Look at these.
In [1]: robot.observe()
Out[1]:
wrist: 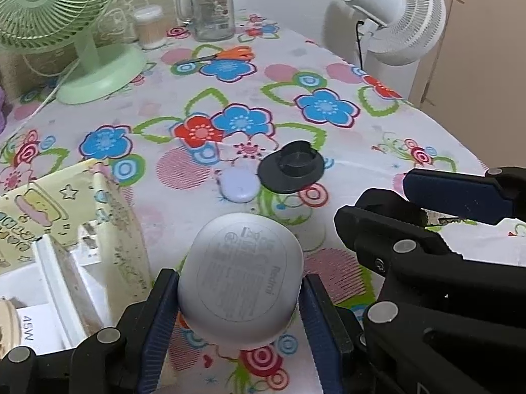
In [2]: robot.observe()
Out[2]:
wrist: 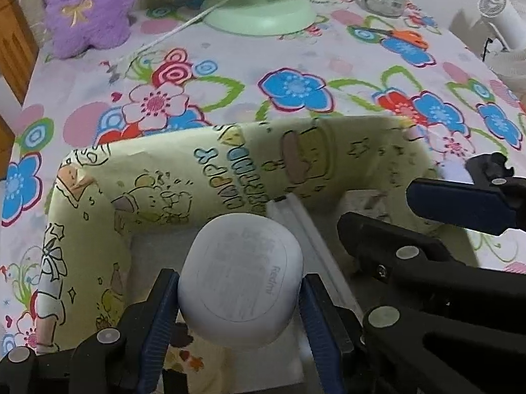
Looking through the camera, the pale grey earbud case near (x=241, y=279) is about 0.106 m away.
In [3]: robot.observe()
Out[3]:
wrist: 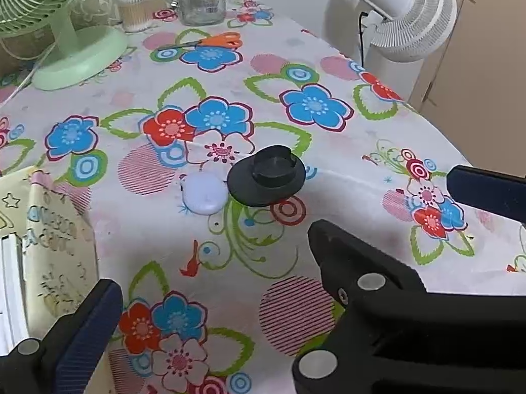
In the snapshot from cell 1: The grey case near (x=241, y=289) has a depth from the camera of 0.105 m.
